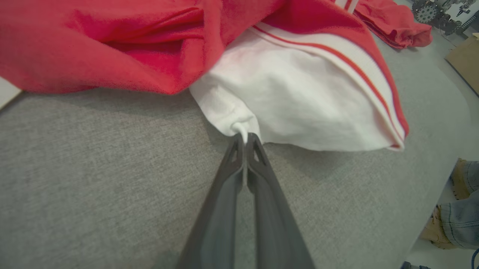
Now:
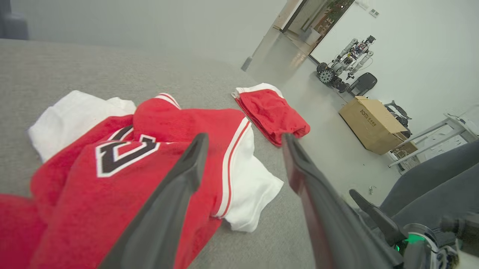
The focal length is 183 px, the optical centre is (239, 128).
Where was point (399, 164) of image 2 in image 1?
out of view
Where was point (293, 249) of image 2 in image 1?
[430, 139]
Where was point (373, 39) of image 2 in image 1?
out of view
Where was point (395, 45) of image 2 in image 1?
out of view
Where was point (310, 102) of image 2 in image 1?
hidden
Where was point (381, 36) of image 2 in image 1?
out of view
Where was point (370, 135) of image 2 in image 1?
out of view
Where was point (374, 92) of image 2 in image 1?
out of view
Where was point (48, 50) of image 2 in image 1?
out of view
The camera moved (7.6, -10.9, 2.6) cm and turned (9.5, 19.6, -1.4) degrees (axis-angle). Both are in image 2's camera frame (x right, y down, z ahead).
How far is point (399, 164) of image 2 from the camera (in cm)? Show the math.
In image 1: out of view, so can't triangulate
Depth: about 215.8 cm
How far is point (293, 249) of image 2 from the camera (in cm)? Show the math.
In image 1: (430, 139)
Lens distortion: too large to triangulate
Depth: about 25.0 cm
